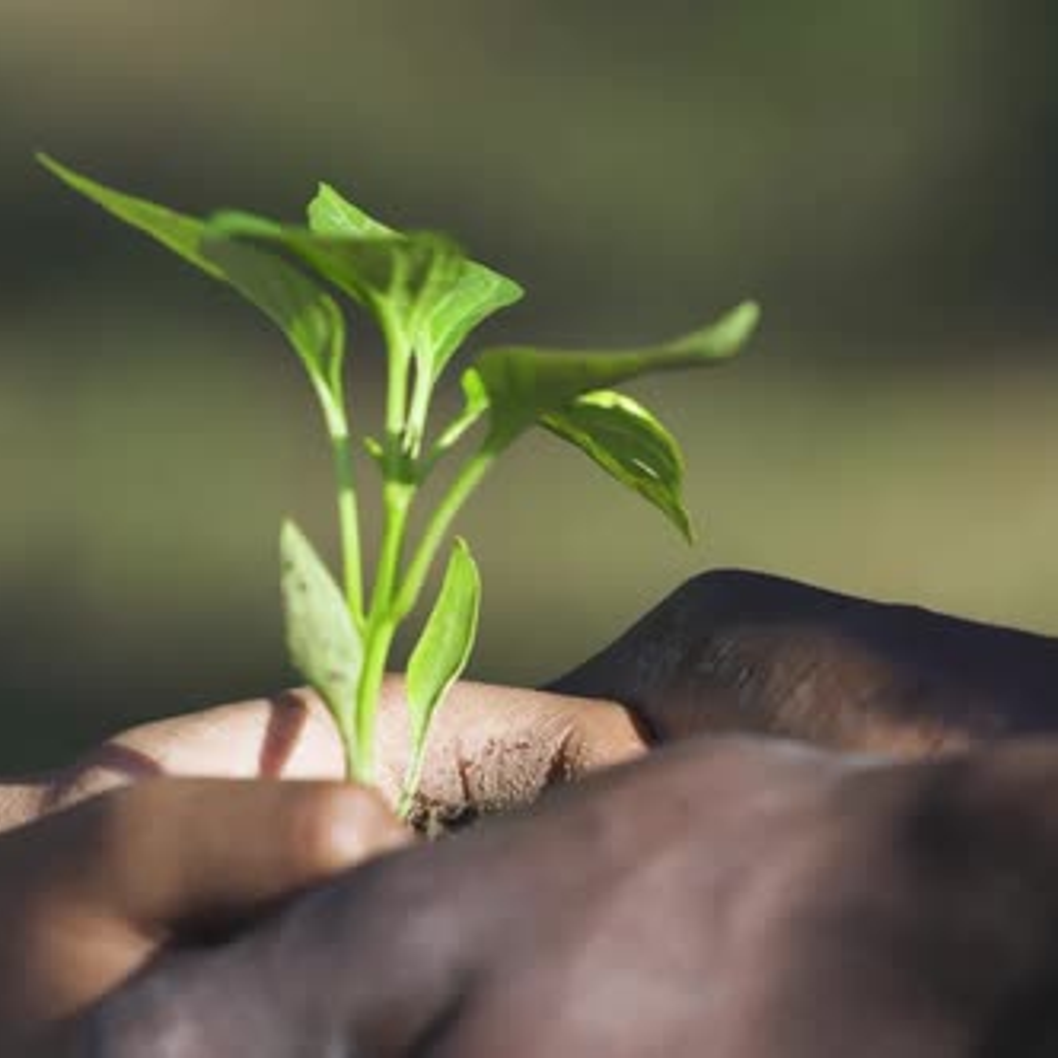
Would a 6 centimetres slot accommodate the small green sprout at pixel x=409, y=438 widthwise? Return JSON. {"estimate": false}
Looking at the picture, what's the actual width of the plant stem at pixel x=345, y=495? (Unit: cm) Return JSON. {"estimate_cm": 0.3}
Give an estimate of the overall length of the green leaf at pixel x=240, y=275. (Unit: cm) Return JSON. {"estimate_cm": 5.8}
